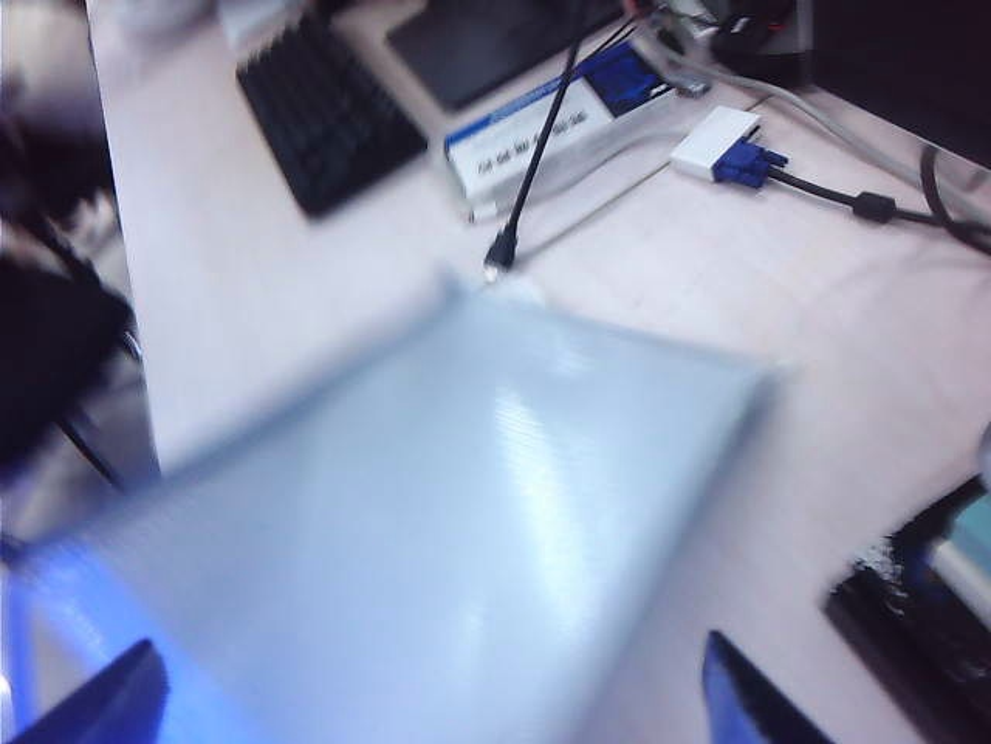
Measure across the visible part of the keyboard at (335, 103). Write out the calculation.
True size ≈ 13.4 cm
Edges: (271, 150), (374, 76)
Size in pixels = √((374 - 271)² + (150 - 76)²) = 127 px
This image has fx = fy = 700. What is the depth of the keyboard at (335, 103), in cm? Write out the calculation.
Distance = focal length × true size / size in pixels = 700 × 13.4 / 127 = 73.9 cm
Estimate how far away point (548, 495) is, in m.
0.419
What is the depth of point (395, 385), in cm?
51.4
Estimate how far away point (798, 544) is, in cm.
35.6
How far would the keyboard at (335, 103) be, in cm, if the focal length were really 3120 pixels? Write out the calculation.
Distance = focal length × true size / size in pixels = 3120 × 13.4 / 127 = 329.2 cm
